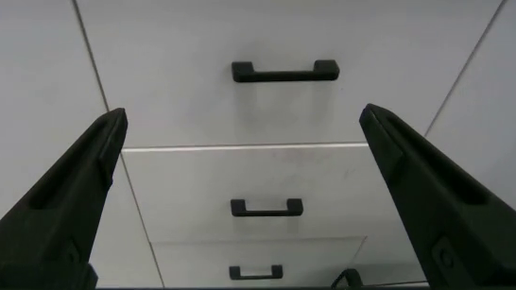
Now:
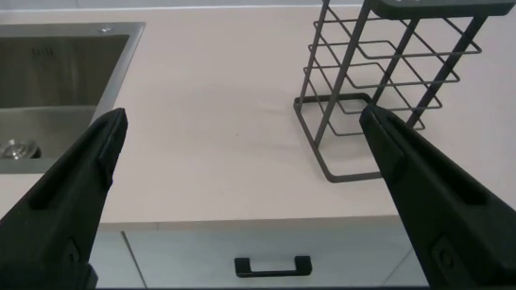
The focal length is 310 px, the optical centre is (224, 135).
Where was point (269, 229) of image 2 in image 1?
out of view
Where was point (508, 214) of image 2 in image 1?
on the gripper
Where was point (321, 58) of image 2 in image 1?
out of view
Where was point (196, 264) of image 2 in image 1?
[176, 61]
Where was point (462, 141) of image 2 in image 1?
out of view
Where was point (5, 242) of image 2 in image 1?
on the gripper
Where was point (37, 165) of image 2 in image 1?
out of view
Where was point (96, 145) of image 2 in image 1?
on the gripper
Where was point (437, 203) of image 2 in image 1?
on the gripper
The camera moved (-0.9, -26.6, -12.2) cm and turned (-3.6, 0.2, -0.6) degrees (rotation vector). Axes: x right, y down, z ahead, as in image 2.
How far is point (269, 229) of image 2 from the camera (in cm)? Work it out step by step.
Same point in image 1: out of view, so can't triangulate
Depth ≈ 32.3 cm
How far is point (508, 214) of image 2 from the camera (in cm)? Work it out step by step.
Same point in image 1: it moves with the camera, so can't triangulate
Depth ≈ 7.5 cm
